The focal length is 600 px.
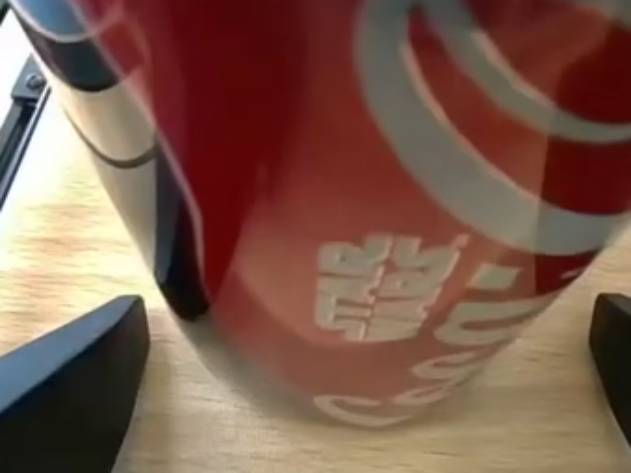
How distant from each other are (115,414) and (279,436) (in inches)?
1.10

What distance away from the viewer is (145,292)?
0.119 metres

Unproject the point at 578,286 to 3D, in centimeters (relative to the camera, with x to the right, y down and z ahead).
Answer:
(5.1, 1.0, 11.8)

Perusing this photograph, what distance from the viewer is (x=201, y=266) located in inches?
2.83

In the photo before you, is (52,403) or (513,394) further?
(513,394)

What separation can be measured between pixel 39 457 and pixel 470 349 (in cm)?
5.7

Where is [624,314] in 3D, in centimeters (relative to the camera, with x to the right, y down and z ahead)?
(4.9, 1.2, 9.6)

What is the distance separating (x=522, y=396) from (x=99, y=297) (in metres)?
0.082

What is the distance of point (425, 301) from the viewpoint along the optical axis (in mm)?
69

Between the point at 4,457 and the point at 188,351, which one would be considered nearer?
the point at 4,457

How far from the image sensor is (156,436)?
10.5 centimetres

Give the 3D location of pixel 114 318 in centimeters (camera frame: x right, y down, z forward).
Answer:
(-3.2, 1.3, 9.6)

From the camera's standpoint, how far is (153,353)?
0.365ft

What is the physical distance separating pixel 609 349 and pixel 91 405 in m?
0.083

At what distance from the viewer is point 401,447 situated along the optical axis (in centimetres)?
10.4

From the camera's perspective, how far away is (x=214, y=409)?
0.351 feet

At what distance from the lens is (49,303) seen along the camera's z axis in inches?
4.63

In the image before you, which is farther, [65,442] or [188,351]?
[188,351]

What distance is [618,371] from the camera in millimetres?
98
